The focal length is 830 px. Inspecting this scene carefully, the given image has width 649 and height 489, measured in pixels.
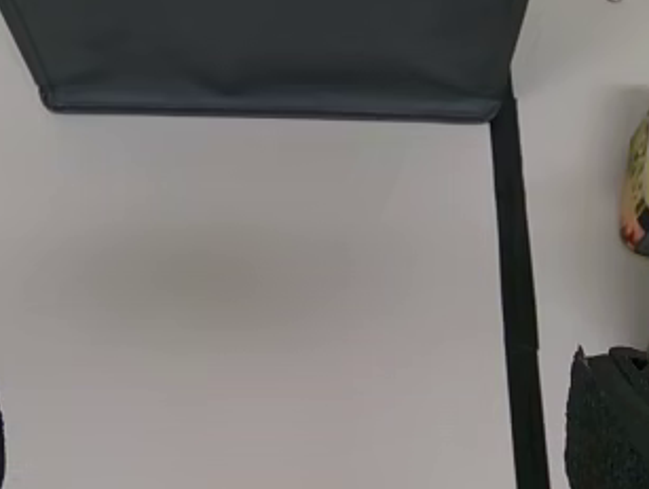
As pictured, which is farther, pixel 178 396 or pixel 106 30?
pixel 106 30

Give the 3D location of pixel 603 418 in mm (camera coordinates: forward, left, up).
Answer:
(98, -34, -21)

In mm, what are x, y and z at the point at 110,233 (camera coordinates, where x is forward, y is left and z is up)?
(504, 128, 6)

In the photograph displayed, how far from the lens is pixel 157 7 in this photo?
1.557ft

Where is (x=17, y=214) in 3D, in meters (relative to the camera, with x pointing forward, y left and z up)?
(0.511, 0.186, 0.017)

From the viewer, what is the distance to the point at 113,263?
494mm

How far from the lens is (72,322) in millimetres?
476

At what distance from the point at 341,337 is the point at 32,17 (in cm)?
25.0

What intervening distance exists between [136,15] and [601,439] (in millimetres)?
434

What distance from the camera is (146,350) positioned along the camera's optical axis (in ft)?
1.534

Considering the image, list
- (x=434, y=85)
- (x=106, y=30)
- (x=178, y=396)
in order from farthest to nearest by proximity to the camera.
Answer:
(x=434, y=85), (x=106, y=30), (x=178, y=396)

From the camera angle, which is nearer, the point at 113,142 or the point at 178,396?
the point at 178,396

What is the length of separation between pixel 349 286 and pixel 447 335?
0.207ft

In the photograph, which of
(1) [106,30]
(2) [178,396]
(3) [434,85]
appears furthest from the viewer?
(3) [434,85]

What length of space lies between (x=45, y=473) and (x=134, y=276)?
0.401ft

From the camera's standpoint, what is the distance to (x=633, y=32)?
581mm

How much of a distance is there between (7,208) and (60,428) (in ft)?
0.486

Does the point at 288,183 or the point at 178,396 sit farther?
the point at 288,183

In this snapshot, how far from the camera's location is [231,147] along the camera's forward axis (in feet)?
1.753

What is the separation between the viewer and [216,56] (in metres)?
0.506

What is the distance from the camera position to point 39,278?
49.0cm

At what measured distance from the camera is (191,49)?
0.503 m

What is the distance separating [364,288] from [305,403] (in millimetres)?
77
